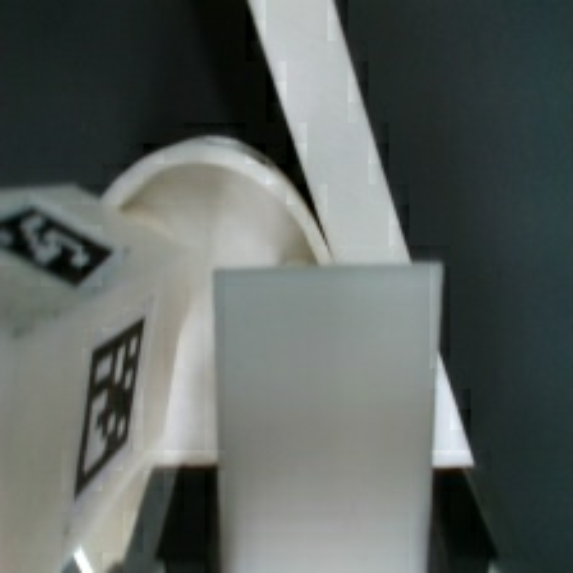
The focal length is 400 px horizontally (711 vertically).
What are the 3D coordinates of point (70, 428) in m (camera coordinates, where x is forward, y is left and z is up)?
(0.082, 0.044, -0.017)

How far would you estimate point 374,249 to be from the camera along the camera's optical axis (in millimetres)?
126

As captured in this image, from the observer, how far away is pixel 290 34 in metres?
0.12

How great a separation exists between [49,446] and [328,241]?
79mm

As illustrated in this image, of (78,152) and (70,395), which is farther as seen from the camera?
(78,152)

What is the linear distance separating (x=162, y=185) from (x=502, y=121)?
0.408 ft

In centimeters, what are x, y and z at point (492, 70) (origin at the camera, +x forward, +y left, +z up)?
(15.0, -7.5, 4.4)

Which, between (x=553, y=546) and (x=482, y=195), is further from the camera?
(x=553, y=546)

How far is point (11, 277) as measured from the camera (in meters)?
0.07

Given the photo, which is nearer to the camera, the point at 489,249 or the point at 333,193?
the point at 333,193

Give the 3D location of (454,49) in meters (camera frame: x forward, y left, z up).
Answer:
(0.148, -0.060, 0.048)

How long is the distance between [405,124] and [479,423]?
77mm

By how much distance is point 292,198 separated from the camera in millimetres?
123

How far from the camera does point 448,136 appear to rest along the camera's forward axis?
0.15m

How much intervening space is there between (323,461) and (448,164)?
106mm

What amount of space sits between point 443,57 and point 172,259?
105 millimetres

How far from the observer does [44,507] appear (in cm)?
7.9

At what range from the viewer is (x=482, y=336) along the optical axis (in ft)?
0.54

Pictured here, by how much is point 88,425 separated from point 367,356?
61 mm

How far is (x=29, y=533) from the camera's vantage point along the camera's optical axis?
0.07 meters

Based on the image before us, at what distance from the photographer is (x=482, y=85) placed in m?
0.15

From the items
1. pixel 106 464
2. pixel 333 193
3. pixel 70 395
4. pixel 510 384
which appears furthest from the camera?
pixel 510 384

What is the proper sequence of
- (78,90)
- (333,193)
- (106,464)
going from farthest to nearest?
(78,90)
(333,193)
(106,464)
